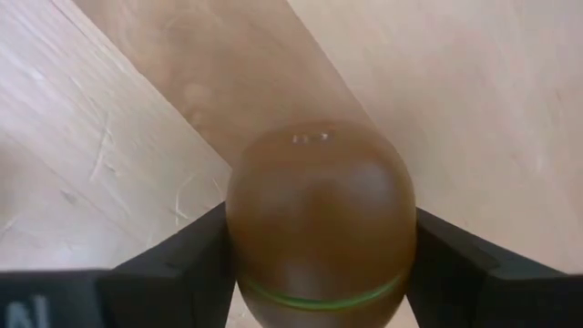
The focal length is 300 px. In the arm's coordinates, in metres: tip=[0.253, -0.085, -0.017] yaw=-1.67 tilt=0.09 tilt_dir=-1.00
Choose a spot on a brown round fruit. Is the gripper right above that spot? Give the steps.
Brown round fruit: pixel (321, 199)
Spot straight below the gripper: (319, 213)
Offset right in the image ≈ -0.006 m
Offset up in the image ≈ 0.021 m
Image right, in the arm's axes = (cos(yaw), sin(yaw)) = (cos(-1.67), sin(-1.67)) = (-0.099, -0.995)
Image up, in the arm's axes = (-sin(yaw), cos(yaw)) = (0.995, -0.099)
Move = offset right · image right + offset up · image up = -0.006 · (-0.099, -0.995) + 0.021 · (0.995, -0.099) = (0.021, 0.004) m
Goal = tip + move = (0.253, -0.085) + (0.021, 0.004) = (0.274, -0.081) m
Length of the move = √(0.021² + 0.004²) = 0.021 m
Lined up (within 0.02 m)? 0.021 ≥ 0.02, so no
